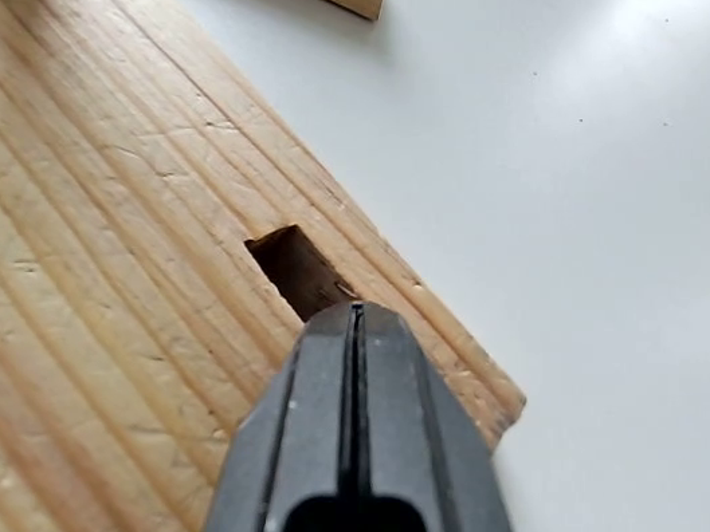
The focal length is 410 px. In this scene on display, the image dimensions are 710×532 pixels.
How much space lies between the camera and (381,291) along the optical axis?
105 mm

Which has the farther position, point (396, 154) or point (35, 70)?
point (396, 154)

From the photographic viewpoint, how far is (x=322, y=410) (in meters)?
0.066

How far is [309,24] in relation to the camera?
0.156 metres

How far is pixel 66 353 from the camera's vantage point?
8.3cm

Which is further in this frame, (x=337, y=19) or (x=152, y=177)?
(x=337, y=19)

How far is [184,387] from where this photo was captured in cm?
8.4

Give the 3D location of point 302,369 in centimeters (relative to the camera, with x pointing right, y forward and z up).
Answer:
(-1.0, 7.9, -2.0)

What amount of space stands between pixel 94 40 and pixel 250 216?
6.6 centimetres

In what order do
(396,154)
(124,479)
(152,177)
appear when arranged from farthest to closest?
(396,154)
(152,177)
(124,479)

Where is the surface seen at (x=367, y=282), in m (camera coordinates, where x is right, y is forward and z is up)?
(0.003, 0.105, -0.004)

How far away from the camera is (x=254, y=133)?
0.385 ft

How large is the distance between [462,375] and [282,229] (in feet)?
0.194

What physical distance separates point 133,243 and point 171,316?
20 mm

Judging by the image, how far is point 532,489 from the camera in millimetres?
109

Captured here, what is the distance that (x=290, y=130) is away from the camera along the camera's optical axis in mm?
120

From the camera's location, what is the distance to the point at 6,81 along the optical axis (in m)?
0.105

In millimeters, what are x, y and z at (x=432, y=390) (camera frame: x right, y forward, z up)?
(13, 69, -22)

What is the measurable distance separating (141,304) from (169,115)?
5.3cm

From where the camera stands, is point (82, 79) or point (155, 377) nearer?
point (155, 377)

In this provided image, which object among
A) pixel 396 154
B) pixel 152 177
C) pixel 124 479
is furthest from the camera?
pixel 396 154

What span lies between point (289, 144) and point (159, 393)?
0.073 meters
